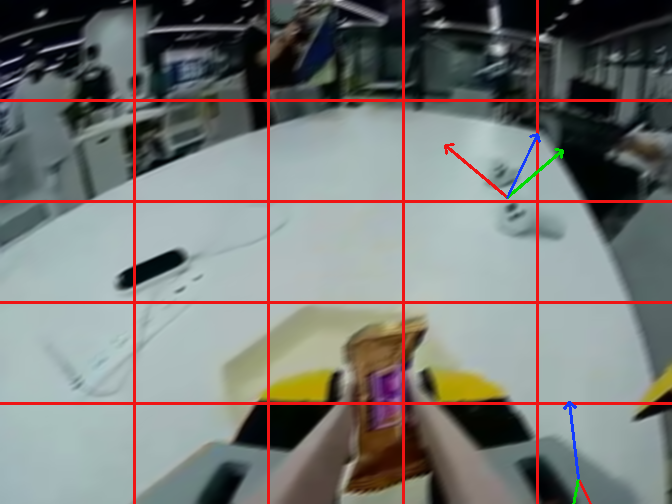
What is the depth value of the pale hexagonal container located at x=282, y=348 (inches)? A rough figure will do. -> 12 in.
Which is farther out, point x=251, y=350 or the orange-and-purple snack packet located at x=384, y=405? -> Point x=251, y=350.
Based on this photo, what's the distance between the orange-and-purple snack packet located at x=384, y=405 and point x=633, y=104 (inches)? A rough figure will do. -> 223 in.
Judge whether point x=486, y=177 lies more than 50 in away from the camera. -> Nope.
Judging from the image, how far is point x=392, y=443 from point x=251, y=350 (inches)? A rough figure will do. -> 8 in.
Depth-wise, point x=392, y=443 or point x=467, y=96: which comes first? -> Point x=392, y=443.
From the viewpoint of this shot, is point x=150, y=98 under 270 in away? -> Yep.
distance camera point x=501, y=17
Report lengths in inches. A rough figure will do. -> 156 in.
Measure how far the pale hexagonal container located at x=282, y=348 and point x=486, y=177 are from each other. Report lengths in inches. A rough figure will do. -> 26 in.
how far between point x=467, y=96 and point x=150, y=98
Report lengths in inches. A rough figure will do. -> 178 in.
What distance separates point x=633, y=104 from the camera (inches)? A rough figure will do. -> 110 in.
